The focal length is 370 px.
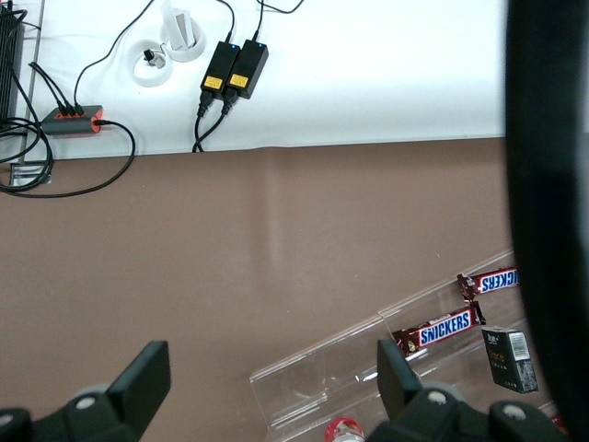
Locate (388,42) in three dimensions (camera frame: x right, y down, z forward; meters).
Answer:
(0.167, -0.330, 0.689)

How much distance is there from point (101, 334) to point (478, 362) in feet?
1.84

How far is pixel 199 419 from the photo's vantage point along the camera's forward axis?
53.4cm

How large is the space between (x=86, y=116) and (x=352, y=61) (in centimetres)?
47.5

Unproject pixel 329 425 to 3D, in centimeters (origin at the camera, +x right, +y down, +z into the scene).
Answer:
(3.7, 26.1, 46.1)

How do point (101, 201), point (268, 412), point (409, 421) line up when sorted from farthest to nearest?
1. point (101, 201)
2. point (268, 412)
3. point (409, 421)

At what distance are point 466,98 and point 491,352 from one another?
43.6 centimetres

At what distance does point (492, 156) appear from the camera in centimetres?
64.9

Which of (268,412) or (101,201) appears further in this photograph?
(101,201)

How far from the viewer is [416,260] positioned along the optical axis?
59.0cm

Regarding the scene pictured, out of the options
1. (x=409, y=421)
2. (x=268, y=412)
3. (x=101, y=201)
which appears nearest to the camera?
(x=409, y=421)

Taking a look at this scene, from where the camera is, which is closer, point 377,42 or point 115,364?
point 115,364

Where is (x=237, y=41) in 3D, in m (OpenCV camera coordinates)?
(-0.116, -0.329, 0.683)

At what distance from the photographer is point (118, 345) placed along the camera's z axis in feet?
1.83

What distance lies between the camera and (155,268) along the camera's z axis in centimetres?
58.6

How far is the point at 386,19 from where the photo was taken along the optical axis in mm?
704

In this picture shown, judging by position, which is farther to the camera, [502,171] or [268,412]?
[502,171]

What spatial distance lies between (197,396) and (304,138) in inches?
17.86

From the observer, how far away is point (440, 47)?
68.7cm

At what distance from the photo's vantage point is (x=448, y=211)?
0.61 metres

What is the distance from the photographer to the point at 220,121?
0.65 metres

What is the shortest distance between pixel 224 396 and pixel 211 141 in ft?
1.38

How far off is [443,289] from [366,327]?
0.442ft
